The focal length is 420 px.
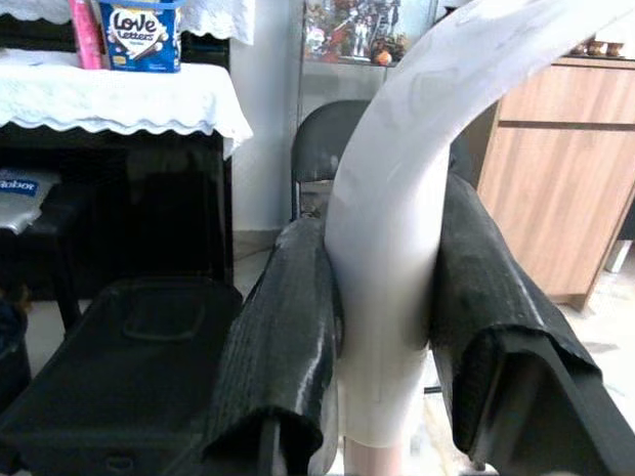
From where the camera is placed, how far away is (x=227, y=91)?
85.0 cm

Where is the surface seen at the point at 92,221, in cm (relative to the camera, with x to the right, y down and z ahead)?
(-51.5, -3.8, 95.4)

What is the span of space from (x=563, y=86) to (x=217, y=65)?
2.950 ft

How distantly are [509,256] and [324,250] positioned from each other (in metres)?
0.031

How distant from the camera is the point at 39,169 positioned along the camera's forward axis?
3.077ft

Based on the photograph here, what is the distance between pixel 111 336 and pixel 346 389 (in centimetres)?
92.1

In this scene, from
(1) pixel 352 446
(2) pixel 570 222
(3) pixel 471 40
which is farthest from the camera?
(2) pixel 570 222

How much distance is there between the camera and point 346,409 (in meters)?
0.096

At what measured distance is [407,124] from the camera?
0.197ft

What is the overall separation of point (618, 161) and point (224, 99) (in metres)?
1.136

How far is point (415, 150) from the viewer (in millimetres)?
60

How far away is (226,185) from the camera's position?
44.08 inches

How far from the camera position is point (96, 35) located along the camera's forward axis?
836mm

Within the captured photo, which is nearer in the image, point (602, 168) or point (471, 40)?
point (471, 40)

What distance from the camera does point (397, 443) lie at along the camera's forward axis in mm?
103

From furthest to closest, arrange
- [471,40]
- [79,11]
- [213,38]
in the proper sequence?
[213,38], [79,11], [471,40]

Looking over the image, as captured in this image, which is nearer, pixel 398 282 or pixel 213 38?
pixel 398 282

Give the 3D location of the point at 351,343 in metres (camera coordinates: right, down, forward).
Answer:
(0.007, 0.020, 0.080)

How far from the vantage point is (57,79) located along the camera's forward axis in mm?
785

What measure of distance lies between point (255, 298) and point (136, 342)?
904 mm

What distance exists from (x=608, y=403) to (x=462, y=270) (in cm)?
3.0

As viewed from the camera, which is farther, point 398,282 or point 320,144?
point 320,144

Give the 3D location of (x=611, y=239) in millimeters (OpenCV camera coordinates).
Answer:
(957, 3, 1330)
